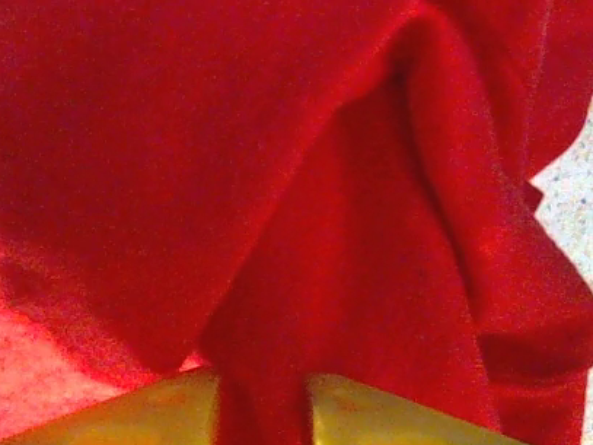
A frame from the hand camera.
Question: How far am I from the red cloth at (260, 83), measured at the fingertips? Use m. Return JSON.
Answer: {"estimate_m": 0.052}

